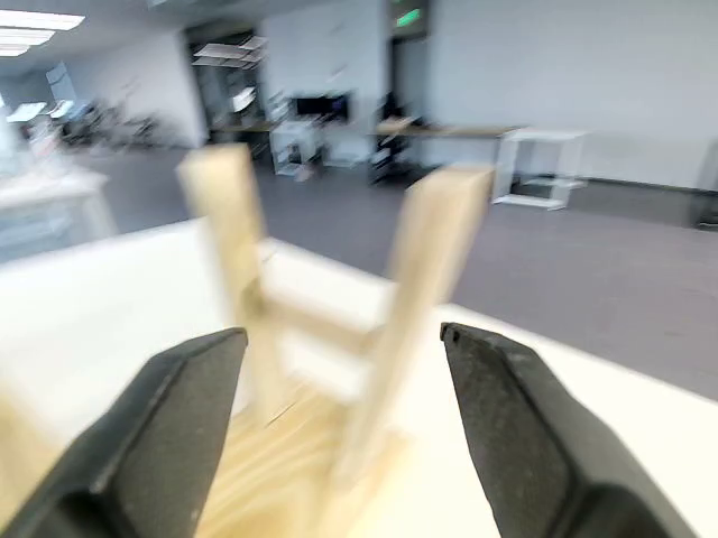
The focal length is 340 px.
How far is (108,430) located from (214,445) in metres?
0.030

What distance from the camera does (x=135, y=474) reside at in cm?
5.4

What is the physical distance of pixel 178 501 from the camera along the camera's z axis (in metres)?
0.066

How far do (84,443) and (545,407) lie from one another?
0.076 m

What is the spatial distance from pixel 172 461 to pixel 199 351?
22 mm

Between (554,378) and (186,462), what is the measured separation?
0.242 ft

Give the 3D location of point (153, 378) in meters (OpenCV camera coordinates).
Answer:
(-0.039, 0.016, 0.066)

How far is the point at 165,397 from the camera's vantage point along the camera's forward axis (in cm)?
6.2

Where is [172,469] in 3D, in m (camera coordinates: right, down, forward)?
(-0.034, 0.033, 0.064)

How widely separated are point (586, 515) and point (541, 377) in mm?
22

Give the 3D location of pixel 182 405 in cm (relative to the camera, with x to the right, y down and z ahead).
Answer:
(-3.4, 2.2, 6.7)

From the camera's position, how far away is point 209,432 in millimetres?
78

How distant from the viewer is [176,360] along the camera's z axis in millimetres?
70

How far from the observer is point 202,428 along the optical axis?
0.245 ft

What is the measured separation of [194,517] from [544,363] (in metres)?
0.079

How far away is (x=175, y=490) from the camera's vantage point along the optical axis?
0.213 ft

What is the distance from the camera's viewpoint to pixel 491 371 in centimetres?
7.3

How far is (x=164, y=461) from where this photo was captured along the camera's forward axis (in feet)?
0.202
